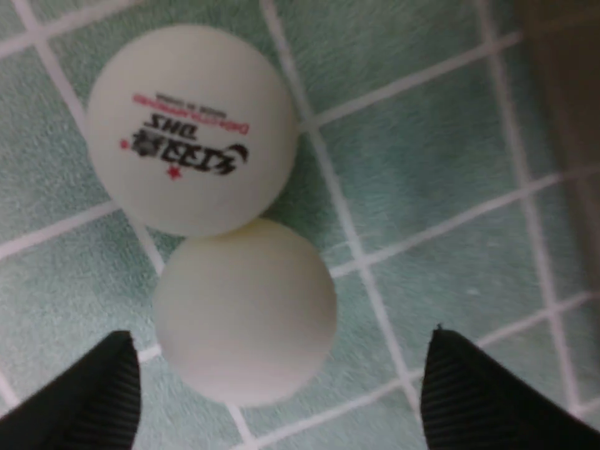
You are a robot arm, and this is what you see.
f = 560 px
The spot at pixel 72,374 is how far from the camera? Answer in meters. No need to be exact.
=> 0.09
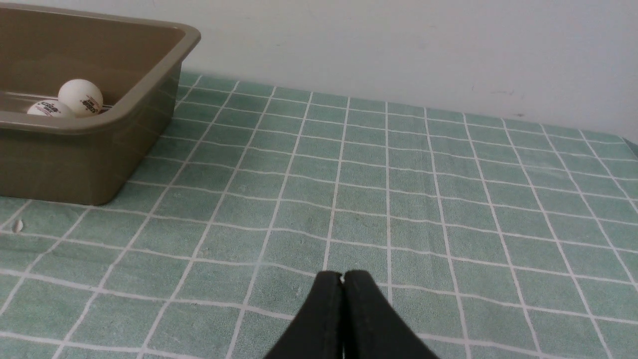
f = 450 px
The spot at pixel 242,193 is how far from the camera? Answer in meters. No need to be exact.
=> 0.40
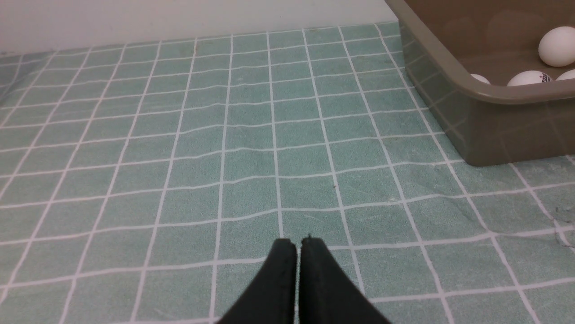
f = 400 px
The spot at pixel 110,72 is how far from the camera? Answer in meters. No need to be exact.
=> 0.49
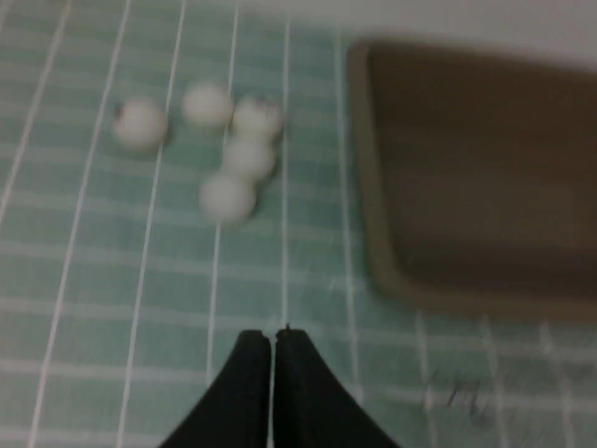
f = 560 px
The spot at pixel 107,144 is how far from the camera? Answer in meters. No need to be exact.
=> 0.39
